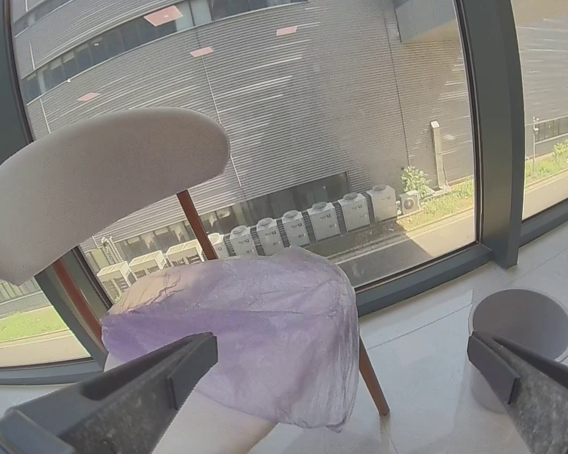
Checking: how far is pixel [384, 165] from my camera right now? (in millimetres) Format: JSON
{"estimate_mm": 795}

Depth reading at pixel [145, 73]? (in millimetres) Format: JSON
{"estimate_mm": 651}

What is the depth value of pixel [171, 242]? (in millimetres) Format: JSON
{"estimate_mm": 850}

How far off is pixel [392, 249] from pixel [384, 165]? (in millimetres) Format: JSON
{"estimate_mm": 307}

Which is nearest the camera out of pixel [392, 249] and pixel [144, 50]? Format: JSON
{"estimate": "pixel [144, 50]"}

